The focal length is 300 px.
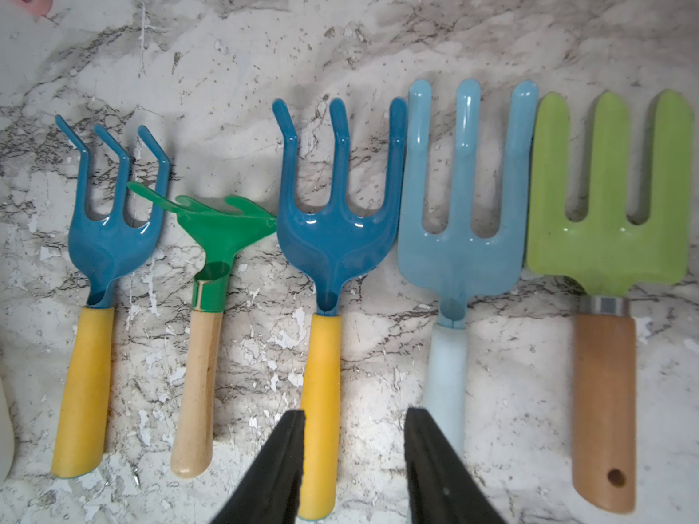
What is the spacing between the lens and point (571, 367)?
15.7 centimetres

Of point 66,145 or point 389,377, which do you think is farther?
point 66,145

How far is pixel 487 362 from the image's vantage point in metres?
0.164

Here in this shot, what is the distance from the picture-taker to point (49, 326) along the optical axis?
20.4 cm

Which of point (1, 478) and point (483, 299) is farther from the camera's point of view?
point (1, 478)

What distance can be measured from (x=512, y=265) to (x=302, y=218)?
11.4 centimetres

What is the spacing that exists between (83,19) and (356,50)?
189 mm

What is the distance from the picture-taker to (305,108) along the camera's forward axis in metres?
0.176

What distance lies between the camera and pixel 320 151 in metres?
0.176

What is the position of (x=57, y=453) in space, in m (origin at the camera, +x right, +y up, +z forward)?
(-0.175, -0.107, 0.176)

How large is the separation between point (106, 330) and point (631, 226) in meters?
0.300

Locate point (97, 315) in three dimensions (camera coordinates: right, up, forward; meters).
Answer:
(-0.158, -0.031, 0.185)

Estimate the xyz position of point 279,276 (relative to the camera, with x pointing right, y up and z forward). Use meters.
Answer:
(-0.043, -0.008, 0.183)

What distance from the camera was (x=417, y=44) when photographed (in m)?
0.166

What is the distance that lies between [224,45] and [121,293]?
0.165 meters

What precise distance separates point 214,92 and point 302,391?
0.576ft

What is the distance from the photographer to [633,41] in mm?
151

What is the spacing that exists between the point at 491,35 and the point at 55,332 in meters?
0.325

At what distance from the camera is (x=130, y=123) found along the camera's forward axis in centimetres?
19.3

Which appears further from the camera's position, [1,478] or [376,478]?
[1,478]

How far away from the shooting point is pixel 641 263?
0.145m
